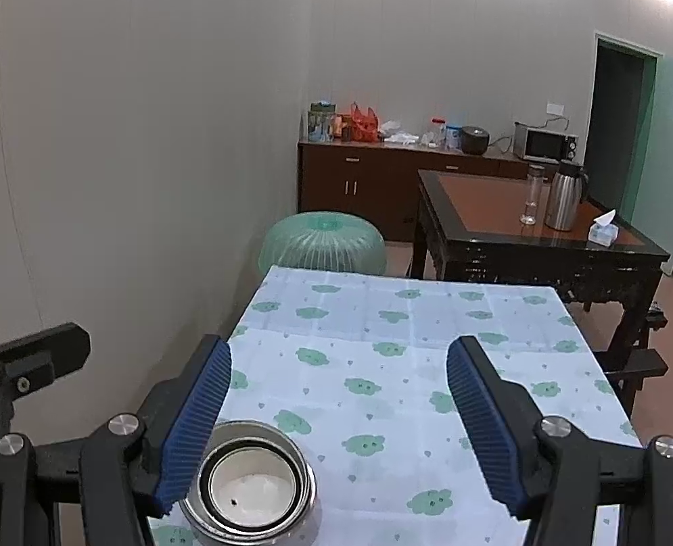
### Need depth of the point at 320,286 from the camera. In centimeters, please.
104.2 centimeters

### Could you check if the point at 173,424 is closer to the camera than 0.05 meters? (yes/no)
no

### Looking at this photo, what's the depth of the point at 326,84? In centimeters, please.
316.5 centimeters

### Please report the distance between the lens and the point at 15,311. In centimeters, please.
50.0 centimeters

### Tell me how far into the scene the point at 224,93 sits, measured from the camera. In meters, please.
1.332 meters

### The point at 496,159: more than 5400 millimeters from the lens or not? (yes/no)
no

